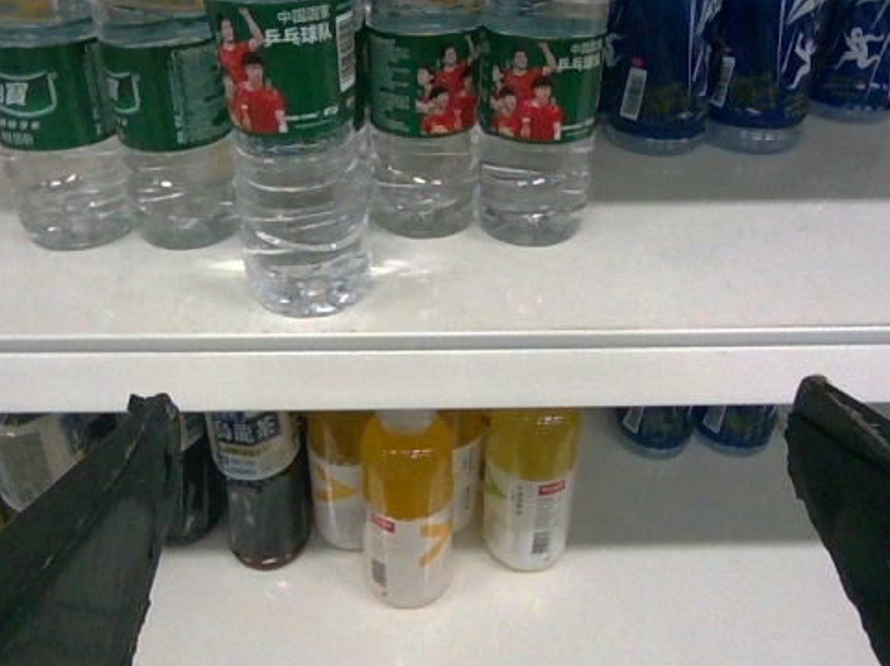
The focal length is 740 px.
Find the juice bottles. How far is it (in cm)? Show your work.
Pixel: (408, 506)
Edge pixels: (366, 510), (453, 510)
Size in pixels = 453 − 366 = 87 px
True size ≈ 6.0 cm
Depth = focal length × true size ÷ size in pixels = 740 × 6.0 ÷ 87 = 51.0 cm
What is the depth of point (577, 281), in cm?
38.8
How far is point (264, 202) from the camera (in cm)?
33.0
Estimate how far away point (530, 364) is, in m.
0.344
